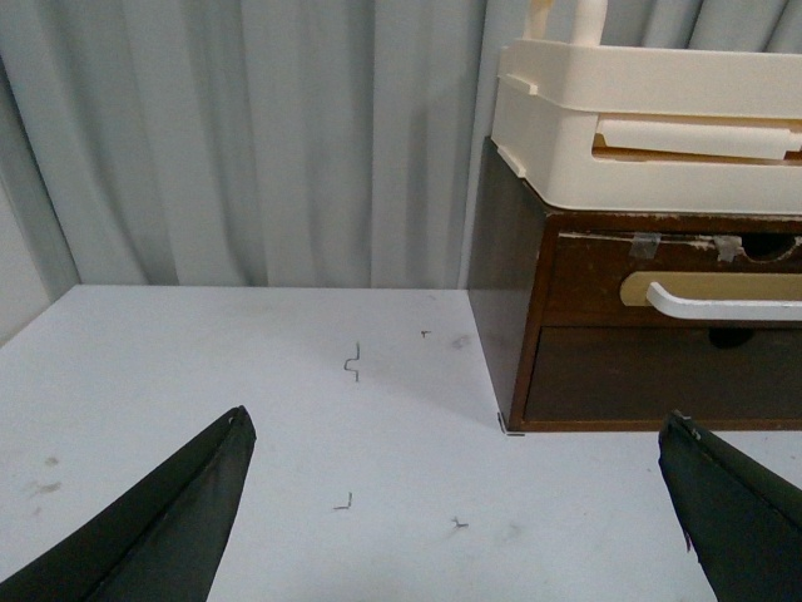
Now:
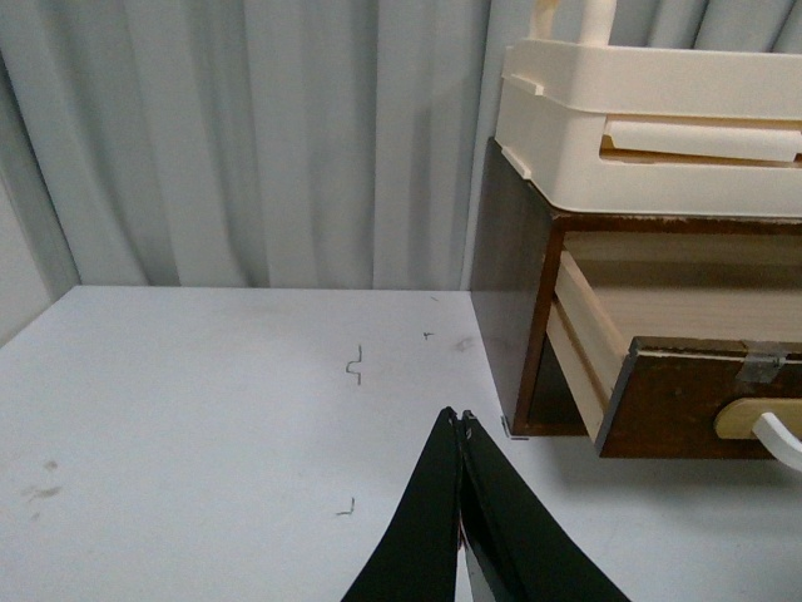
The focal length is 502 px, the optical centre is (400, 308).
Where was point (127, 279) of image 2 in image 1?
[126, 278]
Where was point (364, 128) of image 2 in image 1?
[361, 128]
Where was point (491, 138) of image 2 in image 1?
[488, 137]
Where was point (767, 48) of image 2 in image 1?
[760, 47]
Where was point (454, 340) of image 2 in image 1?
[451, 338]
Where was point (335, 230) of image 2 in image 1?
[333, 229]
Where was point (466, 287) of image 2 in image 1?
[464, 286]
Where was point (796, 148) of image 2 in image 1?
[786, 146]
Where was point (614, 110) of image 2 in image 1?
[606, 109]
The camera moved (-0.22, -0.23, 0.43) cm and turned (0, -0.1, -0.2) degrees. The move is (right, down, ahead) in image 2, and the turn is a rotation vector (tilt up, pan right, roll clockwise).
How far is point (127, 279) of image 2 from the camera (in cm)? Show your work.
Same point in image 1: (126, 278)
Lens distortion: small
Without the rotation = (126, 278) rotated by (0, 0.1, 0.2) degrees = (127, 277)
Shift in y = 277 - 279 = -2 px, too small to triangulate
Estimated depth ≈ 68.1 cm
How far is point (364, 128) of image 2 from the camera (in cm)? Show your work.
Same point in image 1: (361, 128)
Lens distortion: small
Without the rotation = (361, 128) rotated by (0, 0.1, 0.2) degrees = (363, 128)
Shift in x = 363 - 364 = -1 px, too small to triangulate
Estimated depth ≈ 58.9 cm
